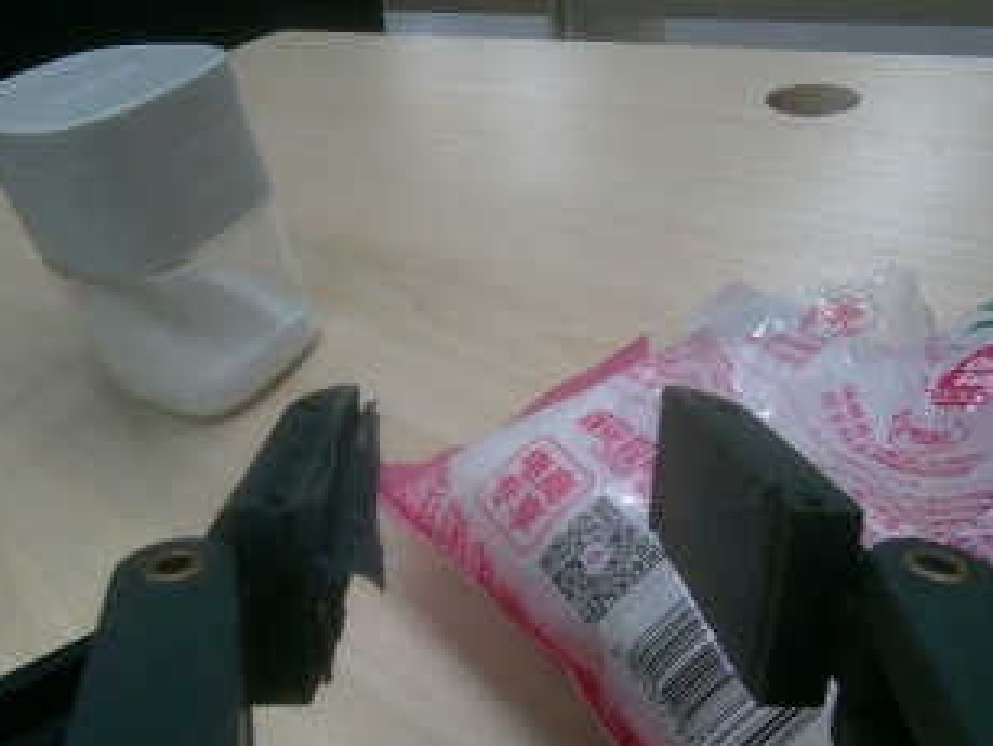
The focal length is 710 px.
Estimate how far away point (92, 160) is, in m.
0.199
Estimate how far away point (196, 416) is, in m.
0.269
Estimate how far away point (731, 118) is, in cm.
40.3
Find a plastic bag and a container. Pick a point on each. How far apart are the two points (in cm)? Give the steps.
Plastic bag: pixel (962, 420), depth: about 18.0 cm
Container: pixel (111, 137), depth: about 19.9 cm
Gap in the image plane: about 24.1 cm
Depth gap = 19.9 - 18.0 = 1.9 cm
Distance = sqrt(gap in the image plane^2 + depth gap^2) = sqrt(24.1^2 + 1.9^2) = 24.2 cm
